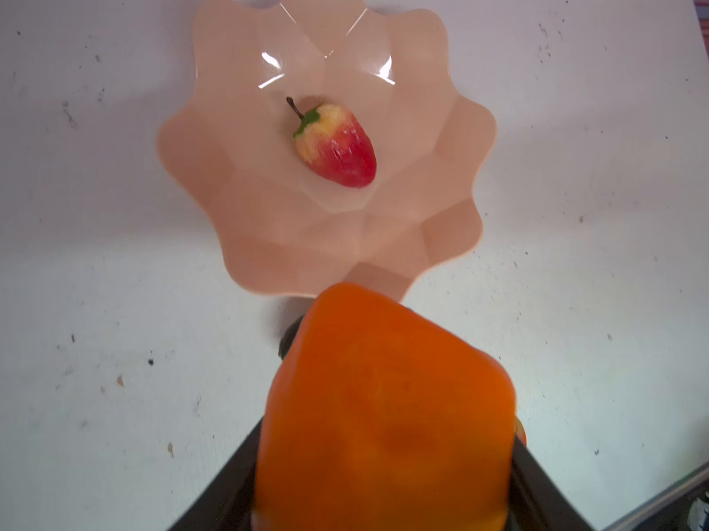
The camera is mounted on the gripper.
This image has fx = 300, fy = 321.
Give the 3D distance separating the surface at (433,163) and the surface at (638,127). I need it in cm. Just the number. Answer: 33.2
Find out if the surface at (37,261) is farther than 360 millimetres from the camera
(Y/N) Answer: N.
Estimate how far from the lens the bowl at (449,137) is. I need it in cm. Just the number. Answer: 27.6
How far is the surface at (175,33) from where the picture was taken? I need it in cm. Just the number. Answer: 27.0
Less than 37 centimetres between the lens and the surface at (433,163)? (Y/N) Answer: Y.
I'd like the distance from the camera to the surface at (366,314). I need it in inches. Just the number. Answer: 2.9
